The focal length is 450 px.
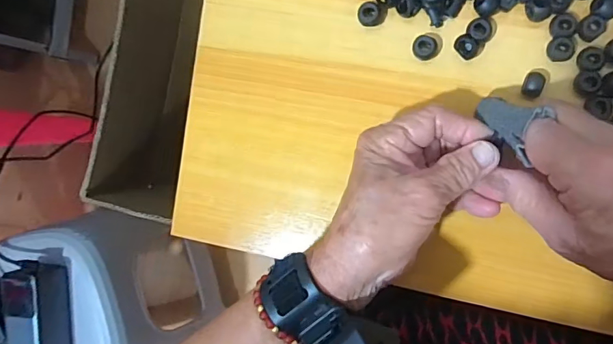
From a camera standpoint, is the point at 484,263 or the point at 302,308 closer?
the point at 302,308

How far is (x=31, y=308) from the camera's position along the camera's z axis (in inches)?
25.29

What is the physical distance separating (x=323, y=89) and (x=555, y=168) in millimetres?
183

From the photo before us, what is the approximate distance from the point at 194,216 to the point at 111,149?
38.3 centimetres

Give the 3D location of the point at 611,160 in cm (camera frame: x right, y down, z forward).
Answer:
(15.0, -0.6, 19.9)

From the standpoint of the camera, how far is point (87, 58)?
1.05 meters

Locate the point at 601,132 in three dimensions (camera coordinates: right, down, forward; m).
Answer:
(0.157, -0.021, 0.217)

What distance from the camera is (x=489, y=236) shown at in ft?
1.03

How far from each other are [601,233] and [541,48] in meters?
0.15

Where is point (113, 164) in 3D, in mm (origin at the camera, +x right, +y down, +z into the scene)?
(-288, -11, 749)

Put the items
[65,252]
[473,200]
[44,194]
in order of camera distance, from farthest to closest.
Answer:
[44,194], [65,252], [473,200]

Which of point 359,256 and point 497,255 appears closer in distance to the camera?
point 359,256

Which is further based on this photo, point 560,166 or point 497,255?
point 497,255

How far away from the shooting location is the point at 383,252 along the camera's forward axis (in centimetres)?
25.2

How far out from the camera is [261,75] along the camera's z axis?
36.3 cm

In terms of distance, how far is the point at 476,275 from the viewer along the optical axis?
0.32 metres

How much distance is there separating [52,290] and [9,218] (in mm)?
548

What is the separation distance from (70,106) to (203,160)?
814 millimetres

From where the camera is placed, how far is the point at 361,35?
1.105ft

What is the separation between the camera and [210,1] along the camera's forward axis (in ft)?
1.23

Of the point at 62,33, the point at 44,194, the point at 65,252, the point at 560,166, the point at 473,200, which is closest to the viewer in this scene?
the point at 560,166

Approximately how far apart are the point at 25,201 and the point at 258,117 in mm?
970

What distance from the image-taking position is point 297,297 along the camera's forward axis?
26.3 cm
